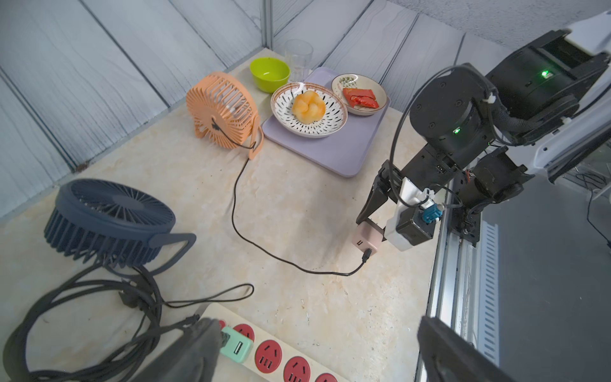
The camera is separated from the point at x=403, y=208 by 25.5 cm.
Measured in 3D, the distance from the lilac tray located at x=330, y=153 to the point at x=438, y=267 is 32.9 cm.
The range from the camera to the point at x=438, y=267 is 42.9 cm.
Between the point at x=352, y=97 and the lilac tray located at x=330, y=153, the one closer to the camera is the lilac tray located at x=330, y=153.
